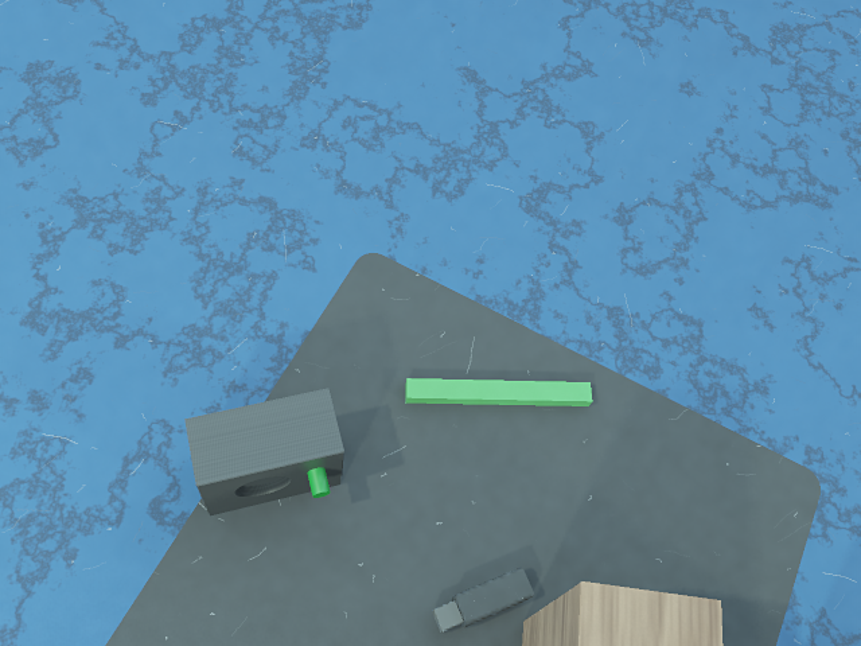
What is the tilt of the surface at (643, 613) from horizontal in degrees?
0

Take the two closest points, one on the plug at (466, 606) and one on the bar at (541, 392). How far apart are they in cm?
8.5

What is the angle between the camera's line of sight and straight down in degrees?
27

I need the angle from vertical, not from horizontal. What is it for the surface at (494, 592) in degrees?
90

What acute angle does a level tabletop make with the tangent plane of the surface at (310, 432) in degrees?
0

